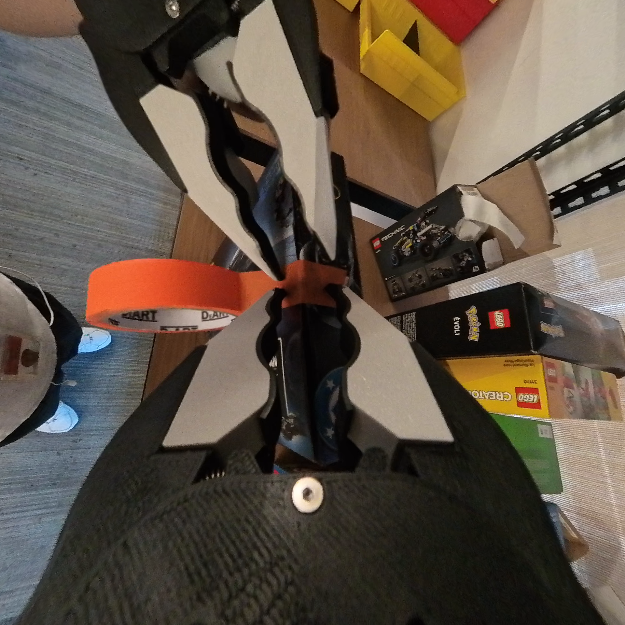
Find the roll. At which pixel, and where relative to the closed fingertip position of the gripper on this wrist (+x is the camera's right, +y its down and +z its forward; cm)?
[162, 287], offset (-7.7, 0.0, -1.6)

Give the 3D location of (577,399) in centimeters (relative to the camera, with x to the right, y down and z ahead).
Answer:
(28.9, 9.5, 28.5)

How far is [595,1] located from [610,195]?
397 mm

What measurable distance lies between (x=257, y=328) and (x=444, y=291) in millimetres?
659

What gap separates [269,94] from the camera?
11.0 cm

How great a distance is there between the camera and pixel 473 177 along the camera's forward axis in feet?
2.134

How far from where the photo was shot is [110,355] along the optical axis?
1.249 metres

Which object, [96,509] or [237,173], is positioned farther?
[237,173]

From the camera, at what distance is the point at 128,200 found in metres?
1.433

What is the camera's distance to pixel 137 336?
131.7 centimetres

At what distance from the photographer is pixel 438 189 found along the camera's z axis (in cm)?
74.1

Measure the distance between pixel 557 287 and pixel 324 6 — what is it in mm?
859

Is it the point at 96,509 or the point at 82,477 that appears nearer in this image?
the point at 96,509

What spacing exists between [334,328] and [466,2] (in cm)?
99.1

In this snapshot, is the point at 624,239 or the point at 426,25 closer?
the point at 624,239

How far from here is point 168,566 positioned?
42 millimetres

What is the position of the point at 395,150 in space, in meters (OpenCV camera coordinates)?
(0.217, -0.423, 0.683)

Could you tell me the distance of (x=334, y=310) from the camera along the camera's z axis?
15.4 cm
